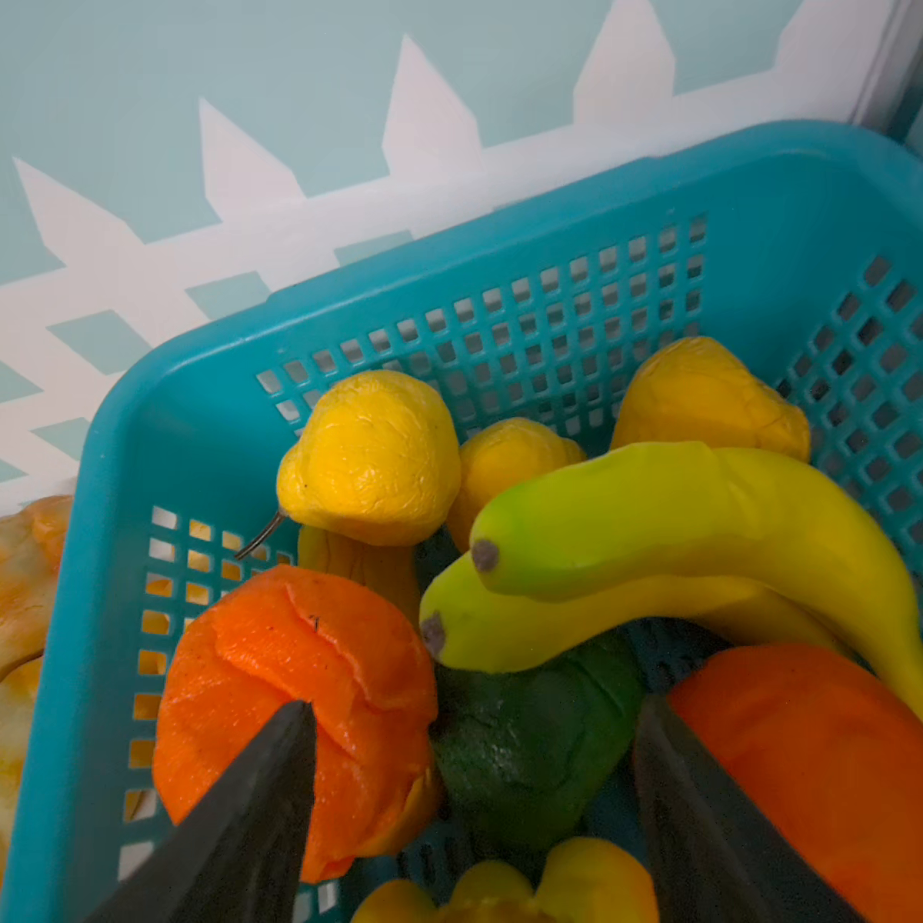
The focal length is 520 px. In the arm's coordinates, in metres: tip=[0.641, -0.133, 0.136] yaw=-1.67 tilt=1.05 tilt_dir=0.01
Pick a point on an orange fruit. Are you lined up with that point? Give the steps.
Orange fruit: at (300, 664)
Where the gripper would land, going straight down: (506, 755)
Gap right in the image ≈ -0.044 m
Gap up in the image ≈ 0.017 m
Image right, in the arm's axes = (cos(yaw), sin(yaw)) = (cos(-1.67), sin(-1.67)) = (-0.099, -0.995)
Image up, in the arm's axes = (-sin(yaw), cos(yaw)) = (0.995, -0.099)
Move = gap right · image right + gap up · image up = -0.044 · (-0.099, -0.995) + 0.017 · (0.995, -0.099) = (0.021, 0.042) m
Target = tip + move = (0.641, -0.133) + (0.021, 0.042) = (0.662, -0.091) m
Length of the move = √(0.021² + 0.042²) = 0.047 m
Lined up (within 0.02 m)? 0.047 ≥ 0.02, so no
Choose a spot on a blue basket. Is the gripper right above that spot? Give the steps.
Blue basket: at (548, 208)
Where the gripper would land, going straight down: (506, 755)
Gap right in the image ≈ 0.027 m
Gap up in the image ≈ 0.147 m
Image right, in the arm's axes = (cos(yaw), sin(yaw)) = (cos(-1.67), sin(-1.67)) = (-0.099, -0.995)
Image up, in the arm's axes = (-sin(yaw), cos(yaw)) = (0.995, -0.099)
Move = gap right · image right + gap up · image up = 0.027 · (-0.099, -0.995) + 0.147 · (0.995, -0.099) = (0.144, -0.041) m
Target = tip + move = (0.641, -0.133) + (0.144, -0.041) = (0.785, -0.174) m
Length of the move = √(0.144² + (-0.041)²) = 0.150 m
Lined up (within 0.02 m)? 0.150 ≥ 0.02, so no
